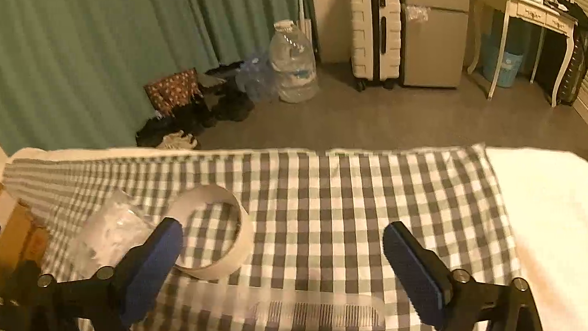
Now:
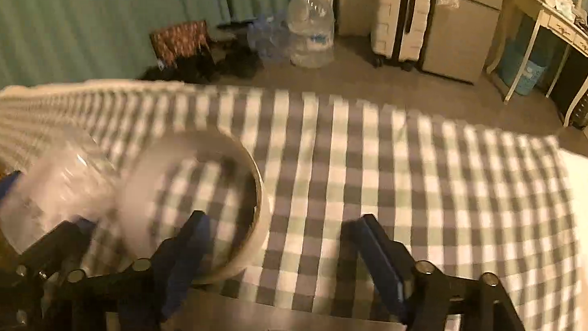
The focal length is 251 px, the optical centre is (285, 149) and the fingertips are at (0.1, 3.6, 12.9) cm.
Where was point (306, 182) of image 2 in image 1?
[274, 211]
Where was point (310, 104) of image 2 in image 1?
[274, 160]
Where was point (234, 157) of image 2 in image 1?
[228, 200]
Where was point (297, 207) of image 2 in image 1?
[270, 227]
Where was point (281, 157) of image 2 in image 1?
[258, 198]
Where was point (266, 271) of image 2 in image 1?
[253, 267]
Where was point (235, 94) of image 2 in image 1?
[225, 157]
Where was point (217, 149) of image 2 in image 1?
[218, 197]
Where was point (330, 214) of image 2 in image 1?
[291, 229]
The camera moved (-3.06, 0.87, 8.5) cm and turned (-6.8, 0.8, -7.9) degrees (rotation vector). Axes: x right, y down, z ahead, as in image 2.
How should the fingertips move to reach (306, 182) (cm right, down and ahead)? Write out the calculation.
Same point in image 1: (274, 211)
Lens distortion: small
With the camera's turn undone = (274, 211) rotated by (6.8, -0.8, 7.9) degrees = (265, 178)
Parallax in x = 265 - 306 = -41 px
Pixels from centre = 265 - 285 = -20 px
Depth = (focal length * move right - pixels from centre * move ahead) / parallax = (251 * (-3.06) - (-20) * 8.5) / (-41) = (-768.06 - (-170)) / (-41) = -598.06 / (-41) = 14.6 cm
Right of the camera = (x - centre x) * depth / focal length = (306 - 285) * 14.6 / 251 = 1.2 cm
Down from the camera = (y - centre y) * depth / focal length = (182 - 149) * 14.6 / 251 = 1.9 cm
Offset = (right, down, depth) - fingertips = (1.2, 1.9, 14.6) - (0.1, 3.6, 12.9) = (1.1, -1.7, 1.7) cm
Between the fingers? no
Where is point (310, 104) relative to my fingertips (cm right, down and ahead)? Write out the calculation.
Same point in image 1: (274, 160)
Lens distortion: small
With the camera's turn undone = (274, 160) rotated by (6.8, -0.8, 7.9) degrees = (271, 128)
Parallax in x = 271 - 310 = -39 px
Pixels from centre = 271 - 285 = -14 px
Depth = (focal length * move right - pixels from centre * move ahead) / parallax = (251 * (-3.06) - (-14) * 8.5) / (-39) = (-768.06 - (-119)) / (-39) = -649.06 / (-39) = 16.6 cm
Right of the camera = (x - centre x) * depth / focal length = (310 - 285) * 16.6 / 251 = 1.7 cm
Down from the camera = (y - centre y) * depth / focal length = (104 - 149) * 16.6 / 251 = -3.0 cm
Offset = (right, down, depth) - fingertips = (1.7, -3.0, 16.6) - (0.1, 3.6, 12.9) = (1.6, -6.6, 3.7) cm
Between the fingers? no
